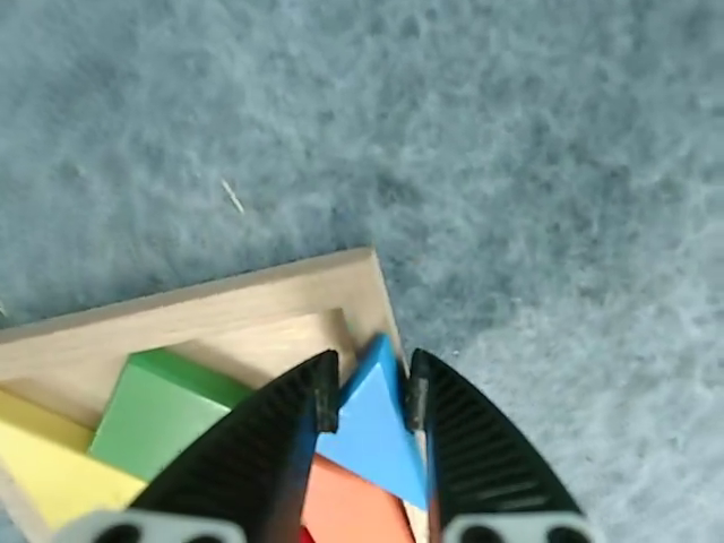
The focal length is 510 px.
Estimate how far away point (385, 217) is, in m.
0.113
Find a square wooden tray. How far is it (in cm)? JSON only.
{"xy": [250, 325], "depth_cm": 11.5}
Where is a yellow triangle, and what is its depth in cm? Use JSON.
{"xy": [43, 446], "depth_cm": 12.8}
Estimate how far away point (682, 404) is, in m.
0.131
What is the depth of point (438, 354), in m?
0.127
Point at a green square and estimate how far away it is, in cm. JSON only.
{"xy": [170, 398], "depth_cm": 12.1}
